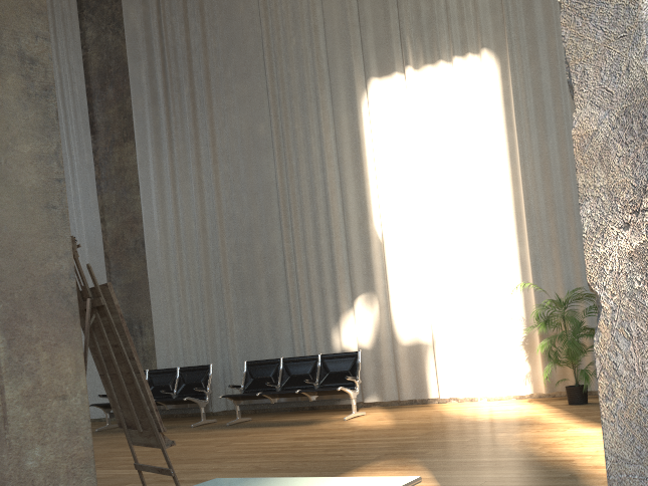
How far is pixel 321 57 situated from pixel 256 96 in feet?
3.77

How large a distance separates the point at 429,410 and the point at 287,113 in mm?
4730

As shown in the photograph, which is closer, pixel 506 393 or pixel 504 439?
pixel 504 439

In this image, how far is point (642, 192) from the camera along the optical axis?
1806 millimetres

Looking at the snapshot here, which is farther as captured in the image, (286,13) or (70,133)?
(70,133)

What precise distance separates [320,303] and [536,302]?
3.11 m

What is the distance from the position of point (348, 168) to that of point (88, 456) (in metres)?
7.98

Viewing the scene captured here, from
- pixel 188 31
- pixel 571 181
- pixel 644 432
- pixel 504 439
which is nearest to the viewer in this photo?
pixel 644 432

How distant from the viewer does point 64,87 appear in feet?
49.4

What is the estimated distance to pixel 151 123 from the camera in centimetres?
1405

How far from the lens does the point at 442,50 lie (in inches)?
462

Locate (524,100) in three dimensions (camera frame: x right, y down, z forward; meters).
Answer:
(2.47, -1.73, 11.17)

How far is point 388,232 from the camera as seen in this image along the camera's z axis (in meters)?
12.0

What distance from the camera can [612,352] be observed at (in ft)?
6.32

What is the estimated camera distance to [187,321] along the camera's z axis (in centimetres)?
1359

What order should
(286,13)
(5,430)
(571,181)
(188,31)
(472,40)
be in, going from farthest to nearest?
(188,31), (286,13), (472,40), (571,181), (5,430)

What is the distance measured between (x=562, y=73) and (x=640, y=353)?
9.64 metres

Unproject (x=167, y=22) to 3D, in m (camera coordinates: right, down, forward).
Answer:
(-2.41, -3.36, 13.97)

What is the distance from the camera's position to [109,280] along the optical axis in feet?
48.0

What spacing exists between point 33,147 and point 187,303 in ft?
29.3

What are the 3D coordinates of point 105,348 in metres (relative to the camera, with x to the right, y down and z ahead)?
(-1.38, 0.67, 5.51)

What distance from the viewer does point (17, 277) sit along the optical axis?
15.1 feet

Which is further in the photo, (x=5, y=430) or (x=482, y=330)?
(x=482, y=330)
